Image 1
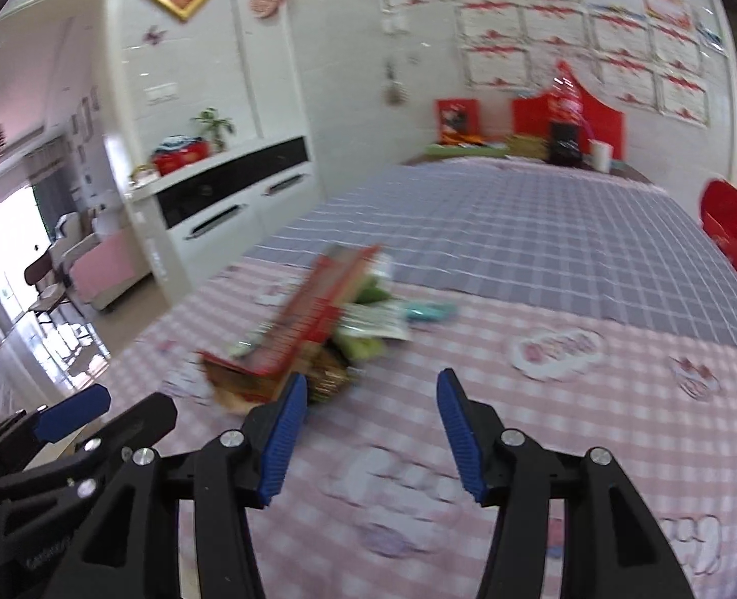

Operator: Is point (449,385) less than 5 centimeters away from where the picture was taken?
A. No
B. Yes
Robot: A.
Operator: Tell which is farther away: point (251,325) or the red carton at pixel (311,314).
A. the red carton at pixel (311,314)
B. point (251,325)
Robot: B.
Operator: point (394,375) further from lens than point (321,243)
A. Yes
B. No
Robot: B.
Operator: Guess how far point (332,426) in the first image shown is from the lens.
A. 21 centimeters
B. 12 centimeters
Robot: A.
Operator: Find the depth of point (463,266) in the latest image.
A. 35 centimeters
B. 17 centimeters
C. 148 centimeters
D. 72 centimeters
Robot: A.
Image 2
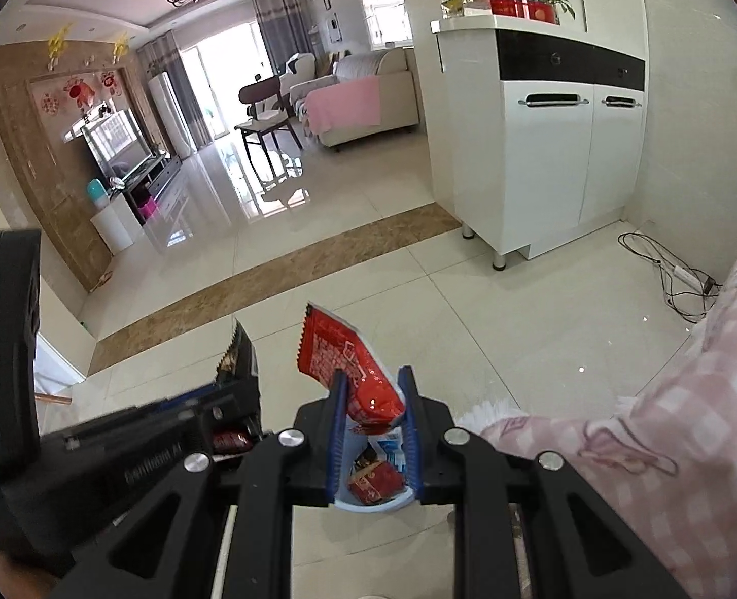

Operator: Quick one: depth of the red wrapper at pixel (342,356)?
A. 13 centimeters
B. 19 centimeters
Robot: A.
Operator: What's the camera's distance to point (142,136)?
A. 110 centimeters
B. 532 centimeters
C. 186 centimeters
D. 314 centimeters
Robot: D.
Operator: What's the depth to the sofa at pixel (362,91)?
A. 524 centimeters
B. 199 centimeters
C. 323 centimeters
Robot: B.
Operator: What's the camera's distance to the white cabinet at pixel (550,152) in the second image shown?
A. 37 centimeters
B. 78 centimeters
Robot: B.
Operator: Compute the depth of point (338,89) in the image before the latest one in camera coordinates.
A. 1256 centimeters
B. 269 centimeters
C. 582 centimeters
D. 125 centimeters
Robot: D.
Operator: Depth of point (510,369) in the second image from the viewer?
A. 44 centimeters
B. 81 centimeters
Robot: B.
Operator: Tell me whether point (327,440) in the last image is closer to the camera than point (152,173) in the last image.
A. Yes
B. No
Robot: A.
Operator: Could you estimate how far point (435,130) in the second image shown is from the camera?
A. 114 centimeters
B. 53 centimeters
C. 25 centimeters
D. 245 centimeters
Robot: A.
